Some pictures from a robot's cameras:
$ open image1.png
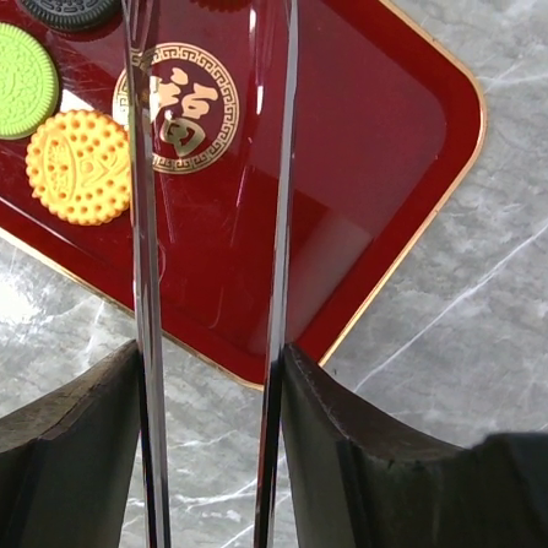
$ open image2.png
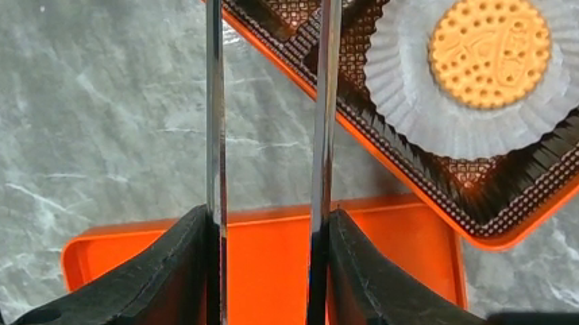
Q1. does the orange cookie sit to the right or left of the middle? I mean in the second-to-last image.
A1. left

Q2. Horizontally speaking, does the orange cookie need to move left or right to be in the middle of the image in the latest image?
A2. left

